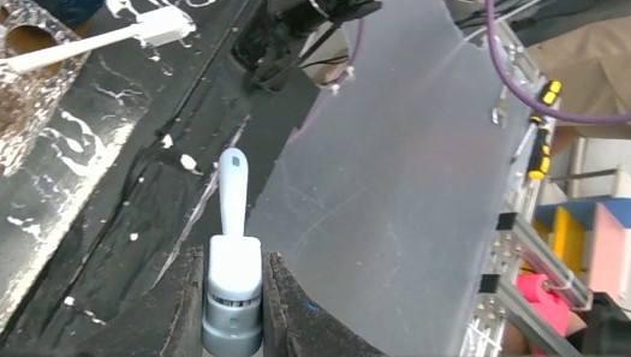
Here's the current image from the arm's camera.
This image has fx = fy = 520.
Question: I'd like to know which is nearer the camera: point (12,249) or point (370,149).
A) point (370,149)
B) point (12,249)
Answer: B

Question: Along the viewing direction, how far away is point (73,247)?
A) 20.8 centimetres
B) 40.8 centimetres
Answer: B

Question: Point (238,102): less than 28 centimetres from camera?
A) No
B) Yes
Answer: A

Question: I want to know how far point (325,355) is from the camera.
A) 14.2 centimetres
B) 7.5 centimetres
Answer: B

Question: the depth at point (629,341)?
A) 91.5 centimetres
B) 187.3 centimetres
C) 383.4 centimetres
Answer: A

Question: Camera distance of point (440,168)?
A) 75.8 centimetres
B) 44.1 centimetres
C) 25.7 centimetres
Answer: A

